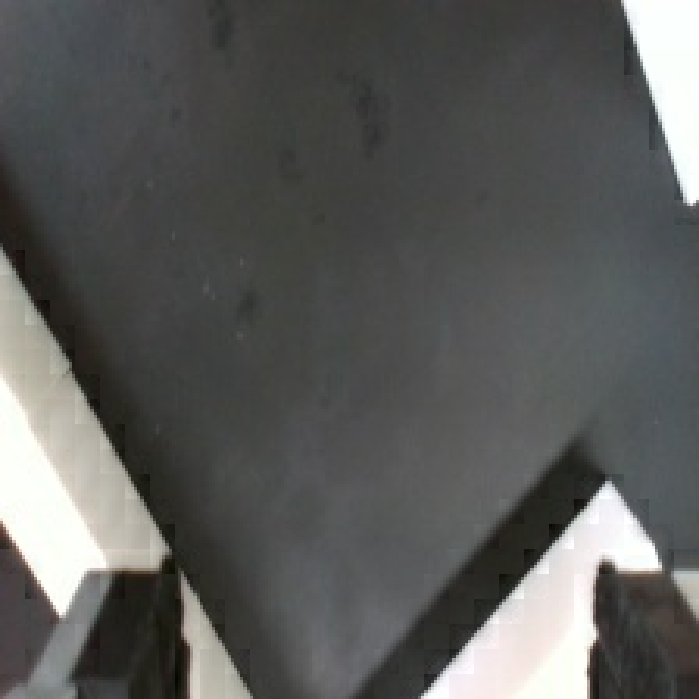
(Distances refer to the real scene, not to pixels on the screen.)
Determine the distance from the spot at (279, 488) to the spot at (644, 344).
0.148 m
camera to the spot at (17, 154) distance pls
0.171 m
What's the straight distance from the spot at (535, 397) over to the spot at (148, 422)?
0.151 m
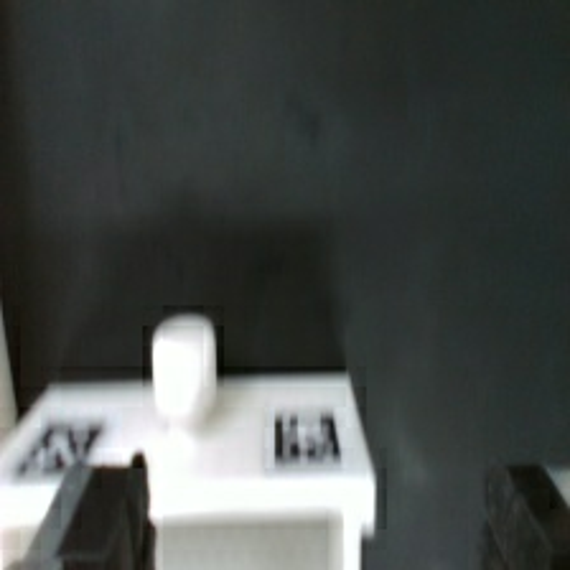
Determine the distance from the spot at (461, 319) to the spot at (260, 426).
0.080 m
camera to the spot at (461, 319) distance pls
0.154 m
What's the straight distance from the spot at (24, 456) over to the spot at (207, 176)?
0.077 m
